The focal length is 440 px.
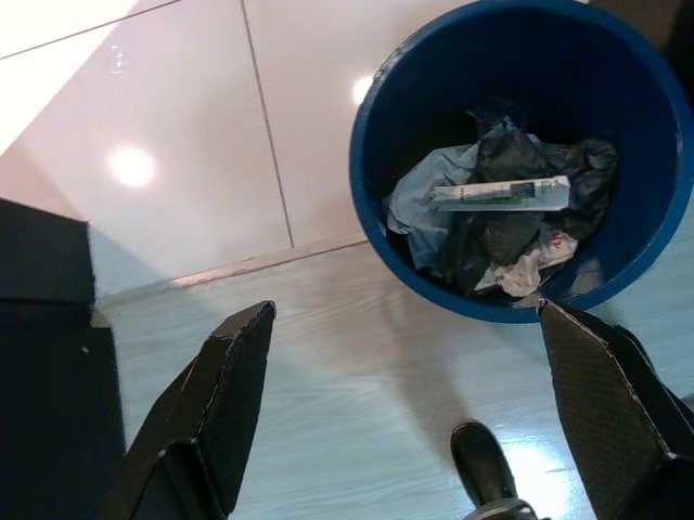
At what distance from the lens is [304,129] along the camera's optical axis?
72.1 centimetres

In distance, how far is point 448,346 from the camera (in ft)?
2.087

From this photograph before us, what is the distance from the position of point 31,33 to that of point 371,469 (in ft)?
3.307

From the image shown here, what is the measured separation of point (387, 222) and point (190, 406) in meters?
0.432

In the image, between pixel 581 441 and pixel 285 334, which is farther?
pixel 285 334

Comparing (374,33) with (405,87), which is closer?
(405,87)

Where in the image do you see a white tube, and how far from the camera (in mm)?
(502,193), 453 mm

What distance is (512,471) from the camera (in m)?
0.607

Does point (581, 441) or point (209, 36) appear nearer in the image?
point (581, 441)

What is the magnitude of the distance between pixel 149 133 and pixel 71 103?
181 millimetres

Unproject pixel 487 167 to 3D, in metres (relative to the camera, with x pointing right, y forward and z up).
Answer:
(0.148, 0.479, 0.099)

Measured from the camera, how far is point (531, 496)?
599 mm

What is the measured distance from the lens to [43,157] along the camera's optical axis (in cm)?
78.6

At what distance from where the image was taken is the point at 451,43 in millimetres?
420

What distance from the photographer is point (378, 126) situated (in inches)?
16.96

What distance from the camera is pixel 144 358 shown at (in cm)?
70.1

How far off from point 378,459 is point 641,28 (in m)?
0.601

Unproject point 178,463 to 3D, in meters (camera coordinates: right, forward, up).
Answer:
(-0.026, 0.065, -0.031)
